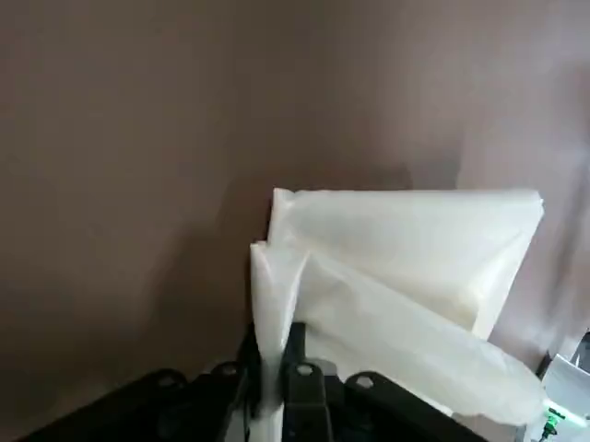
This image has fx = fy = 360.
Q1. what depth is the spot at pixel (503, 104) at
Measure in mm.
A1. 278 mm

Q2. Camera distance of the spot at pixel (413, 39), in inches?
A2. 7.3 in

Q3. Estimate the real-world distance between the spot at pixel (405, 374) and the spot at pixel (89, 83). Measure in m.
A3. 0.164 m

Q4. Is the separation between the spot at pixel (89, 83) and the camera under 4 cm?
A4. No

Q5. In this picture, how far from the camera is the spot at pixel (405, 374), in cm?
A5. 16.2 cm

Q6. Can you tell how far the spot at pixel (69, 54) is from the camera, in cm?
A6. 9.3 cm

